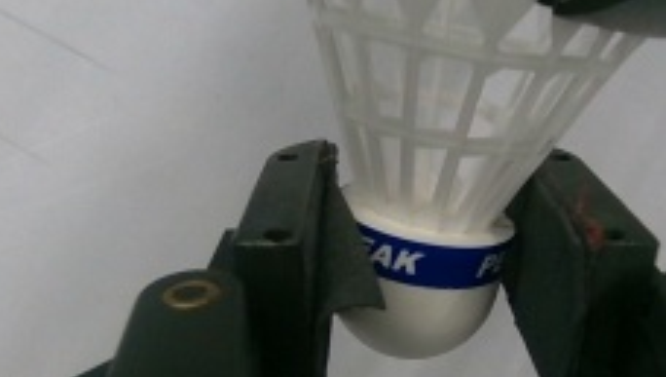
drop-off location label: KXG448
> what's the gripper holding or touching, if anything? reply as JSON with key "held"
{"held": "white shuttlecock with a blue band"}
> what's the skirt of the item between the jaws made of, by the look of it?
white plastic mesh
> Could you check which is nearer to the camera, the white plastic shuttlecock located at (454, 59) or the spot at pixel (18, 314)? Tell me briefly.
That would be the white plastic shuttlecock located at (454, 59).
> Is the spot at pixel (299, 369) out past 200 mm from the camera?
no
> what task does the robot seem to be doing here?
gripping a shuttlecock
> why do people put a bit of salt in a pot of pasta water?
It seasons the pasta as it cooks.
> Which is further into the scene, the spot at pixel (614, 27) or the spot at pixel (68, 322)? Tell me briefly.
The spot at pixel (68, 322) is further away.
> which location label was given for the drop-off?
The drop-off label is KXG448.
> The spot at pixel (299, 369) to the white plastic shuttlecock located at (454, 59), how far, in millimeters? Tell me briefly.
Estimated: 41 mm.
